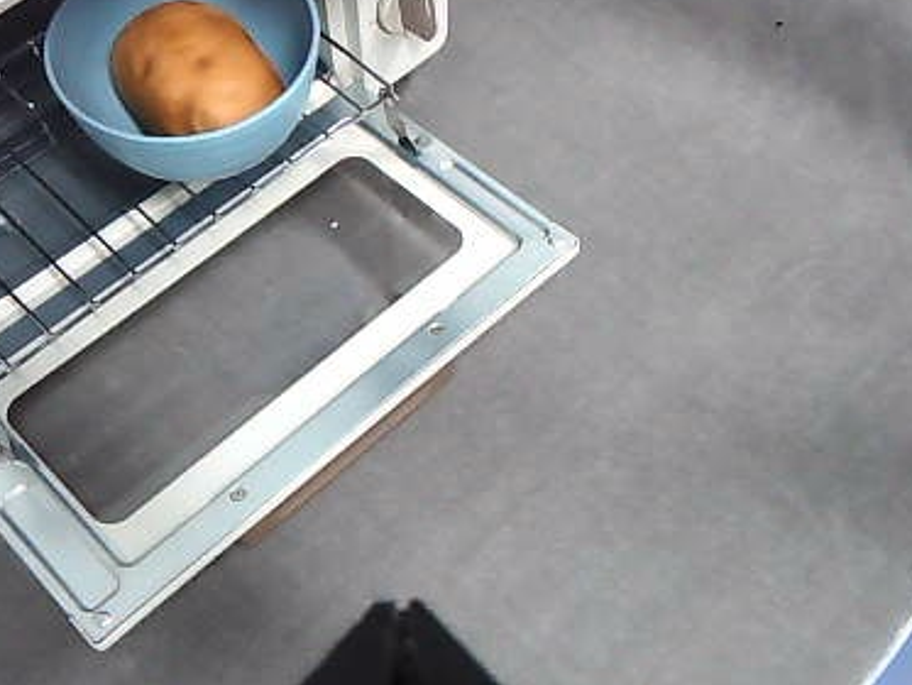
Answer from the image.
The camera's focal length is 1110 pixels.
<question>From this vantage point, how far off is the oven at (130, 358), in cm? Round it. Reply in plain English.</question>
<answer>Somewhere near 58 cm.</answer>
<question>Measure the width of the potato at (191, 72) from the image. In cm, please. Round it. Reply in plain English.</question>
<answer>About 6 cm across.</answer>
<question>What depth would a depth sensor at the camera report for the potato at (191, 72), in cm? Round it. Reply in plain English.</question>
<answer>The depth is 48 cm.</answer>
